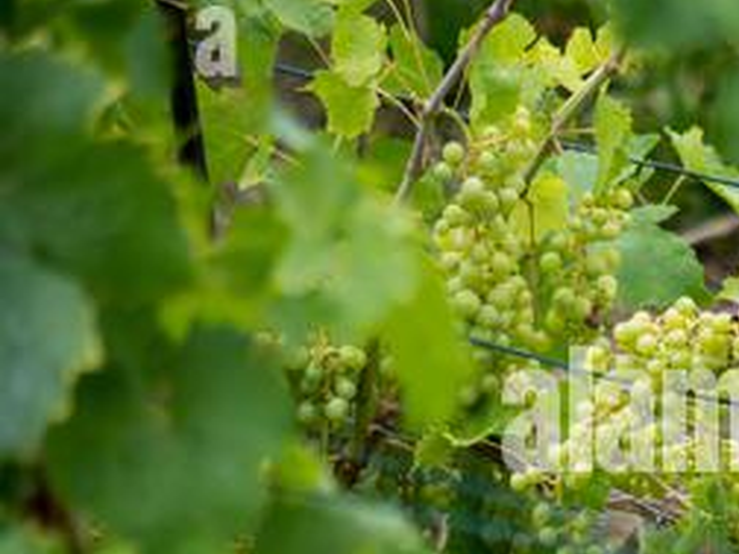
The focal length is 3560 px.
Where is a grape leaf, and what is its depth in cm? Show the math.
Location: (174, 441)
Endpoints: (60, 490), (285, 394)
Apparent span = √((285 - 60)² + (490 - 394)²) = 245 px
Actual span ≈ 9.4 cm
Depth = focal length · actual span / apparent span = 3560 · 9.4 / 245 = 136.6 cm
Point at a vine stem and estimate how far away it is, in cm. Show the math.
Location: (576, 106)
Endpoints: (523, 180), (623, 48)
Apparent span = √((623 - 523)² + (180 - 48)²) = 166 px
Actual span ≈ 9.3 cm
Depth = focal length · actual span / apparent span = 3560 · 9.3 / 166 = 199.4 cm
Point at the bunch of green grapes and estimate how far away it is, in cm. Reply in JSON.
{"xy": [693, 438], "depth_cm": 196.9}
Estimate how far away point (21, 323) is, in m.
1.339
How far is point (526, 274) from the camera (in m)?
2.003
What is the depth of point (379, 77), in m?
1.984
